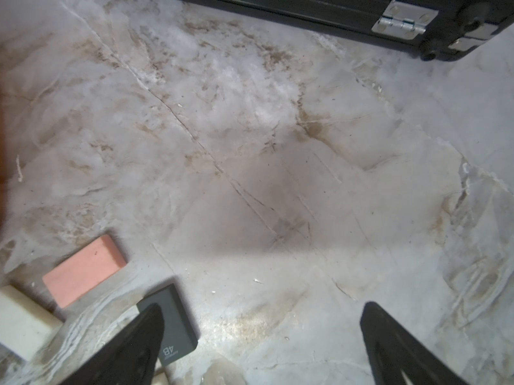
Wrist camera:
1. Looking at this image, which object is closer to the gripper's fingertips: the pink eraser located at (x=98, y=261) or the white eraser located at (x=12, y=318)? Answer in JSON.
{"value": "pink eraser"}
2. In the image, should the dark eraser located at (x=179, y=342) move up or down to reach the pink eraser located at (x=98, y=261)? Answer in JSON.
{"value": "up"}
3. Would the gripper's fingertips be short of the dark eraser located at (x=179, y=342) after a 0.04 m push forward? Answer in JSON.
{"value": false}
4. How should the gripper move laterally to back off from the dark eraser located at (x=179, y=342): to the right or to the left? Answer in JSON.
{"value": "right"}
